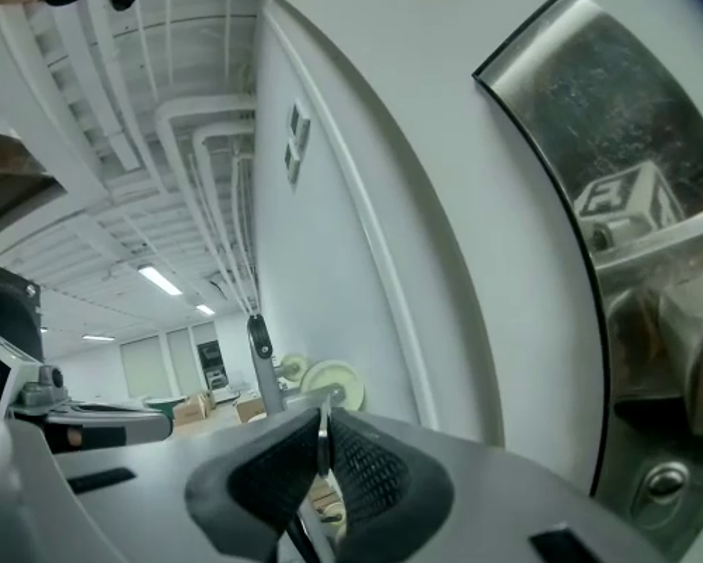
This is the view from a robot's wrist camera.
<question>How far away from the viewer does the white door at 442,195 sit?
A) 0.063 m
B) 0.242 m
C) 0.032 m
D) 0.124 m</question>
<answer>D)</answer>
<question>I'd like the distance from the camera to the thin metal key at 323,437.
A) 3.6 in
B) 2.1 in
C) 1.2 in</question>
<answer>A)</answer>
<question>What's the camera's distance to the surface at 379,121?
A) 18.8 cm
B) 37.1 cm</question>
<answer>A)</answer>
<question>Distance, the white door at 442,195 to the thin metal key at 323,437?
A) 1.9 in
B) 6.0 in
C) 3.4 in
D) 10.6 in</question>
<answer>B)</answer>
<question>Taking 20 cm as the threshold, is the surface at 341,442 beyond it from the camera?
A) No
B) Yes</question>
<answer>A)</answer>
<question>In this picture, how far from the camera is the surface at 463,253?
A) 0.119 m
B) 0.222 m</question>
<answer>A)</answer>
